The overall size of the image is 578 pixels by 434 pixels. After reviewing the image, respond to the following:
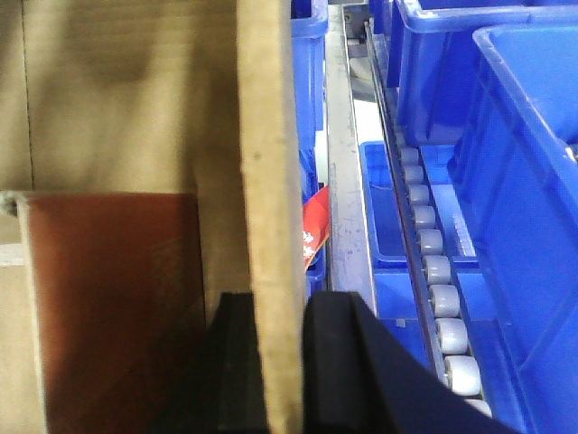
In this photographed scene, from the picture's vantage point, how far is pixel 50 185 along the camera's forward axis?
254 millimetres

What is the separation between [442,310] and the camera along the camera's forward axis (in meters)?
0.405

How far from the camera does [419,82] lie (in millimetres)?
530

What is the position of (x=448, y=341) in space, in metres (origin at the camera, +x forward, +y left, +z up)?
(0.375, -0.133, -0.115)

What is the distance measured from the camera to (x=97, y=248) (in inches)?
4.97

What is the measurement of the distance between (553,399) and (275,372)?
337 millimetres

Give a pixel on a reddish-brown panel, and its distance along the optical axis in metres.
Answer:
(118,298), 0.135 metres

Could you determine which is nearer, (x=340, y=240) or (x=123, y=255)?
(x=123, y=255)

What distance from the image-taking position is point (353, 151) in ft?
1.792

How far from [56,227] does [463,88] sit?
1.651 feet

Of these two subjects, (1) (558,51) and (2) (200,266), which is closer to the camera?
(2) (200,266)

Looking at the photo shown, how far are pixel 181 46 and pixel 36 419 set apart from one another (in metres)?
0.214

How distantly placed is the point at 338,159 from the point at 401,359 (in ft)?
1.519

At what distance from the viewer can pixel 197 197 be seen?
244mm

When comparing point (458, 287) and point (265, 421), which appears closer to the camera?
point (265, 421)

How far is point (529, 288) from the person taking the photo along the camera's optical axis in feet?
1.211

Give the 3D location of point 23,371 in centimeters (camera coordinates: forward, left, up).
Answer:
(23.2, 13.8, -8.7)

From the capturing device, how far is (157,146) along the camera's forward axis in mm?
251
